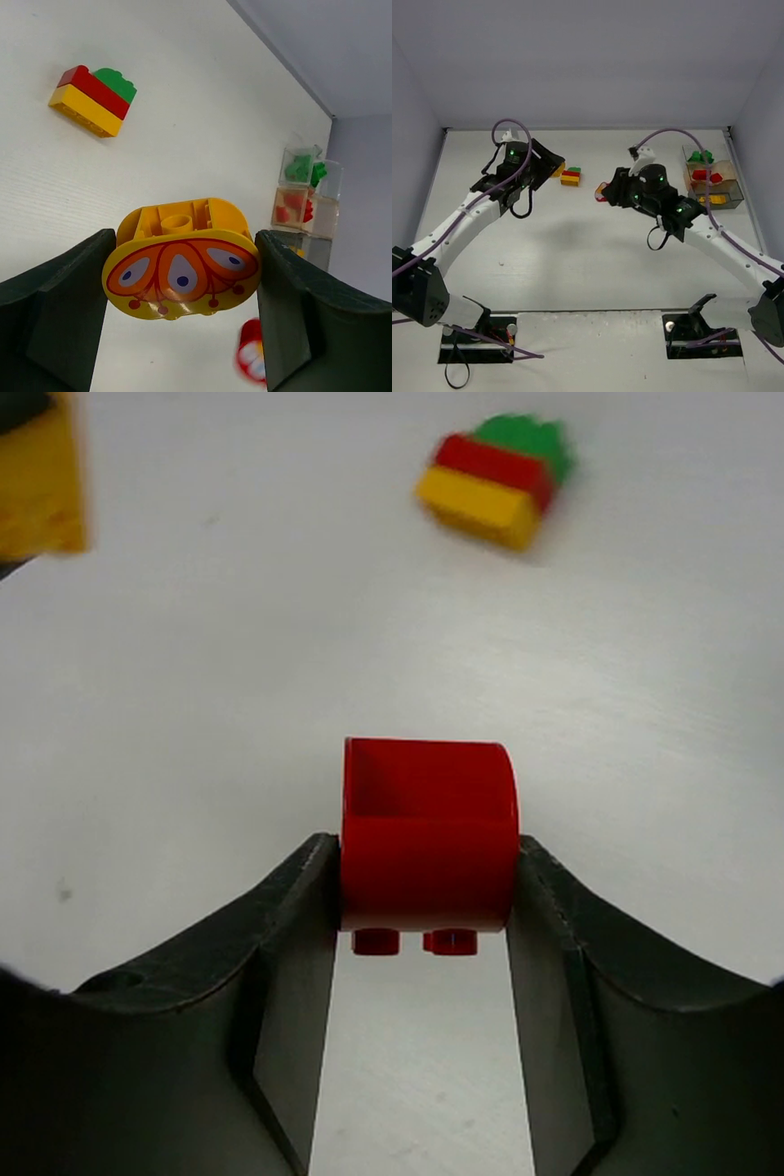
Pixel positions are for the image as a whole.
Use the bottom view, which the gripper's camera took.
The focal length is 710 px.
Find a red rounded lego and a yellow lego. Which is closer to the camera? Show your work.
Red rounded lego: at (428, 827), depth ~ 13.1 cm
Yellow lego: at (25, 479), depth ~ 18.5 cm
Compare the depths: 13.1 < 18.5
Answer: red rounded lego
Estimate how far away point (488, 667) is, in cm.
37.7
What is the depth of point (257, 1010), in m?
0.077
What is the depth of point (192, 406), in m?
0.519
